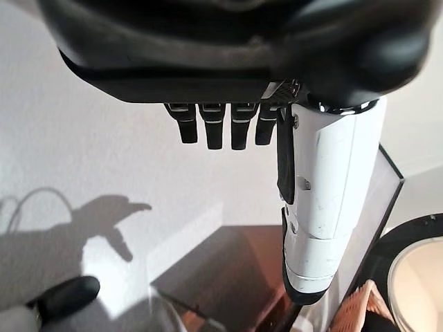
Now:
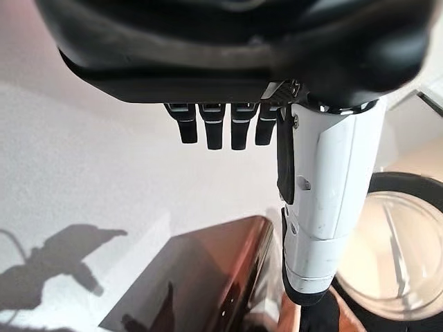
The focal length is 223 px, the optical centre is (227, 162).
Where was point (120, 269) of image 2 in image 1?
[174, 241]
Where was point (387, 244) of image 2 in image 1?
out of view
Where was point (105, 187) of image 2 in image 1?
[176, 166]
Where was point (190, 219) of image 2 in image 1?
[241, 214]
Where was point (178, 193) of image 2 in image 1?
[235, 186]
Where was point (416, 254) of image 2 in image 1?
out of view
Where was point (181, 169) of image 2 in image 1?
[241, 164]
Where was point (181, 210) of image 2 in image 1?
[234, 203]
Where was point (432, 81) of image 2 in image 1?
out of view
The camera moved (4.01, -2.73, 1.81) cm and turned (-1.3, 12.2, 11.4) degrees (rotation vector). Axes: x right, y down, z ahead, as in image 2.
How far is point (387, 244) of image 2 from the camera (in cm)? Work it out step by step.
In image 1: out of view, so can't triangulate
Depth by eye ≈ 58.1 cm
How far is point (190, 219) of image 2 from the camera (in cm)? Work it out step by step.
In image 1: (241, 214)
Lens distortion: small
With the camera's turn undone = (241, 214) rotated by (1.3, -12.2, -11.4) degrees = (203, 210)
Disparity in x = 203 − 190 = 13 px
Pixels from centre = 203 − 227 = -24 px
Depth = (focal length × move right − pixels from centre × move ahead) ÷ disparity = (223 × 4.01 − (-24) × 1.81) ÷ 13 = (894.23 − (-43.44)) ÷ 13 = 937.67 ÷ 13 = 72.1 cm
